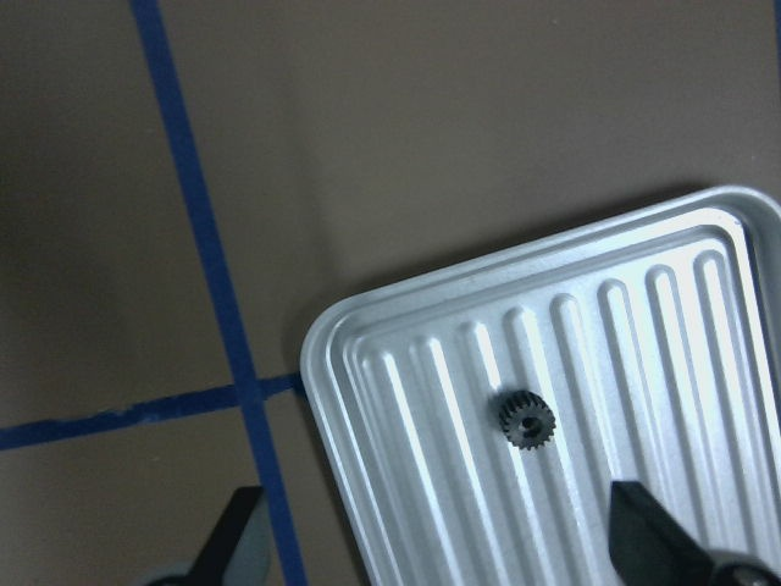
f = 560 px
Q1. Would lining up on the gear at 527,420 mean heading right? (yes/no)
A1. yes

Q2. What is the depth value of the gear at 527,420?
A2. 23.0 centimeters

